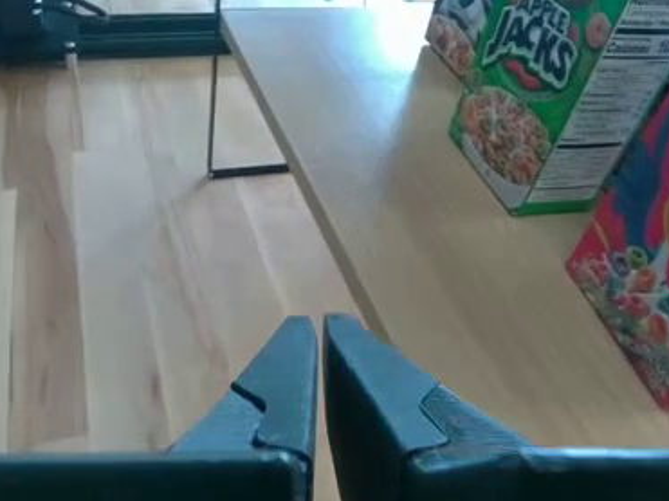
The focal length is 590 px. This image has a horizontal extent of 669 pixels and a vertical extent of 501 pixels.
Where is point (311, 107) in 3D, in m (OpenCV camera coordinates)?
(-0.014, -0.081, 0.328)

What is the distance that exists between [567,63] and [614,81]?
0.019 metres

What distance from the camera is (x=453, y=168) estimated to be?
305 millimetres

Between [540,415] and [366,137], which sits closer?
[540,415]

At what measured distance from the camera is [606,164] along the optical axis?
270 mm

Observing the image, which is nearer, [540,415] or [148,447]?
[540,415]

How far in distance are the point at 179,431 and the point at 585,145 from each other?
254 millimetres

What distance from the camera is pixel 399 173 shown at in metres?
0.294

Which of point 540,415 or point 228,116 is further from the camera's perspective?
point 228,116

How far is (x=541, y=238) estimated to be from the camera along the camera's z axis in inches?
10.75

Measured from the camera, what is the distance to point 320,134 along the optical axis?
0.309m

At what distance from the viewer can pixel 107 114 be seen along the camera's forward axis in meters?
0.544

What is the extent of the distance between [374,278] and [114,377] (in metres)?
0.196

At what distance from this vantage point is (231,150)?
53.7 cm

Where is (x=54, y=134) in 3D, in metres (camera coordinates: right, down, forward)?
(-0.257, -0.107, 0.509)

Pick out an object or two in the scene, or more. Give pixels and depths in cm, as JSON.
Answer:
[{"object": "shelf", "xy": [404, 220], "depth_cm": 26.7}, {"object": "green cereal box", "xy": [561, 65], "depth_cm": 24.4}]

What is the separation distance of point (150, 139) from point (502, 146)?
0.352m

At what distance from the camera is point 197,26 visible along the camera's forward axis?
26.72 inches
